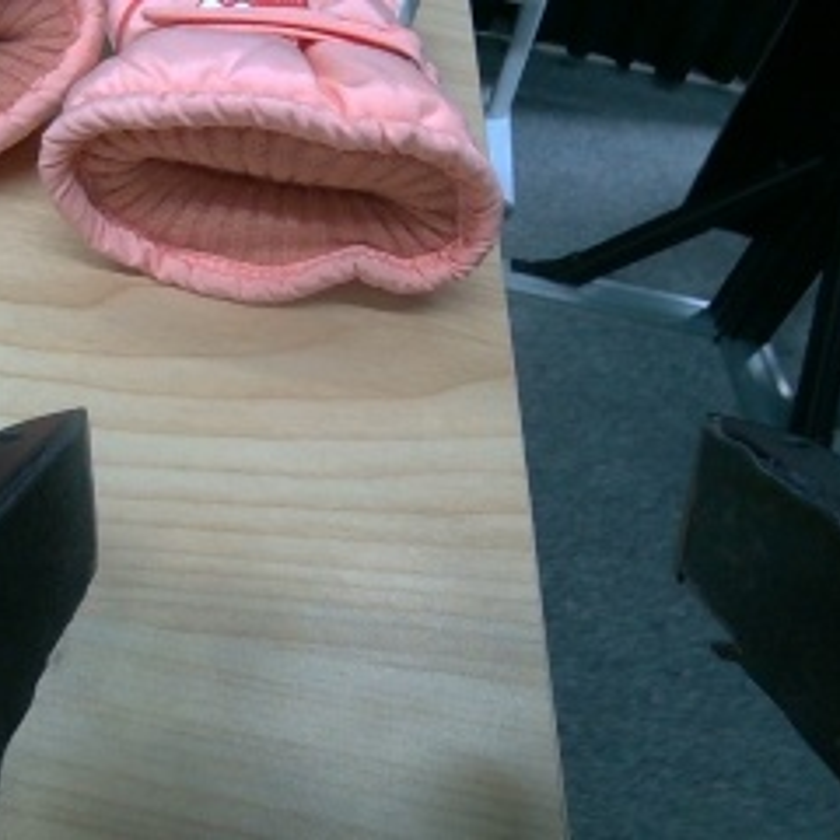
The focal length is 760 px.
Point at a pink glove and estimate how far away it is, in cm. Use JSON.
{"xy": [264, 166], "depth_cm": 16.0}
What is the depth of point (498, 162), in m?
1.43
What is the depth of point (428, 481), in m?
0.15
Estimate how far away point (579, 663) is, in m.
0.79
